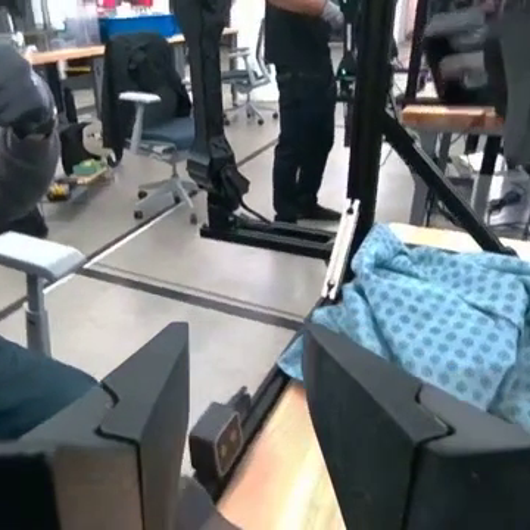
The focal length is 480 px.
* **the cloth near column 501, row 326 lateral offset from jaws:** right by 26.1 cm
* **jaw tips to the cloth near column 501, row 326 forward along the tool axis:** 29.7 cm
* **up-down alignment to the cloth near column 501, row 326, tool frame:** down by 15.4 cm
